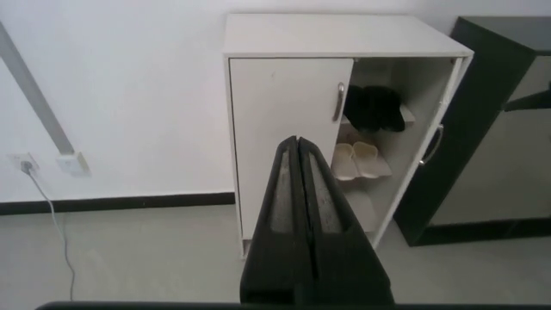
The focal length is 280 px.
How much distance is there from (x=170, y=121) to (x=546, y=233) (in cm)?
173.6

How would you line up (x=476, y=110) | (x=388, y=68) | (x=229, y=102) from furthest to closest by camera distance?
(x=388, y=68)
(x=476, y=110)
(x=229, y=102)

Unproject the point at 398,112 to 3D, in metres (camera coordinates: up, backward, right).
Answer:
(0.132, -0.811, 0.360)

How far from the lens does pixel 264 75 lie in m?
0.575

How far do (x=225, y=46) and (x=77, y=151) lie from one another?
0.813 meters

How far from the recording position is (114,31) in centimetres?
77.6

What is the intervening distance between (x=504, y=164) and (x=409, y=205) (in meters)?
0.358

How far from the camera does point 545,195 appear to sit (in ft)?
3.515

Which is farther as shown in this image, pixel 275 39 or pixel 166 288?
pixel 166 288

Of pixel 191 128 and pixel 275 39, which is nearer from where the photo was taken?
pixel 275 39

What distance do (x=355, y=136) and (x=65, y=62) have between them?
0.977 metres

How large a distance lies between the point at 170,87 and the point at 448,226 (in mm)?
1180

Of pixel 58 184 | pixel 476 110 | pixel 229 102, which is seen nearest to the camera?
pixel 229 102

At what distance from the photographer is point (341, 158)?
98.9 centimetres

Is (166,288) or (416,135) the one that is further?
(166,288)

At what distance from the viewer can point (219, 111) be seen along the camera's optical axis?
976 millimetres

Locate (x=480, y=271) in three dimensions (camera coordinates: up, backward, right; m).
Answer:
(-0.470, -1.145, 0.853)

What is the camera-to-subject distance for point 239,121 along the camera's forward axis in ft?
2.104

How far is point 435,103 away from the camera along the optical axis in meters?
0.725

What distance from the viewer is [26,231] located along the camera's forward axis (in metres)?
1.159

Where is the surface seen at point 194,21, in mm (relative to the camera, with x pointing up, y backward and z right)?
(380, -778, -222)

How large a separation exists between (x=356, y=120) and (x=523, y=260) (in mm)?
1086

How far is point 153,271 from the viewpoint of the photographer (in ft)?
3.499
